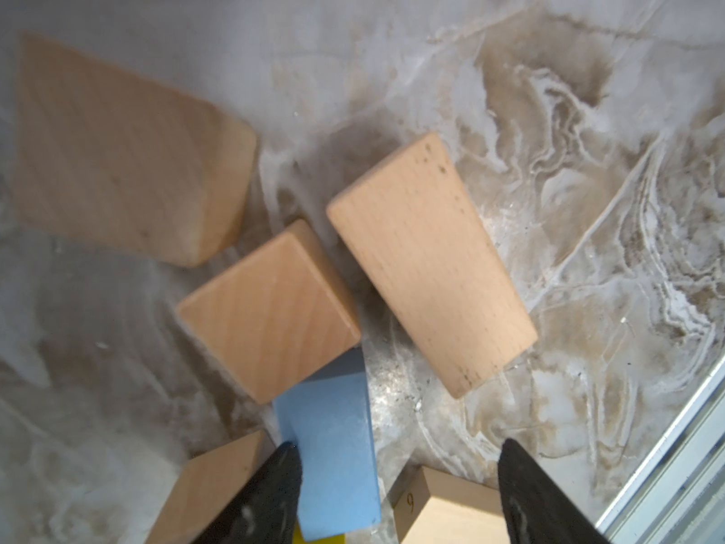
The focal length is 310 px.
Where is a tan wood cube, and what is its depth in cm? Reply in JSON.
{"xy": [273, 318], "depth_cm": 6.8}
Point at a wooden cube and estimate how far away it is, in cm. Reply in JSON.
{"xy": [133, 168], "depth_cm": 5.5}
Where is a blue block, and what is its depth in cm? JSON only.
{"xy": [324, 412], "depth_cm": 9.4}
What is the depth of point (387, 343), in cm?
10.8
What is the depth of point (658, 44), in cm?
9.9
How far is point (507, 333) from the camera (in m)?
0.08
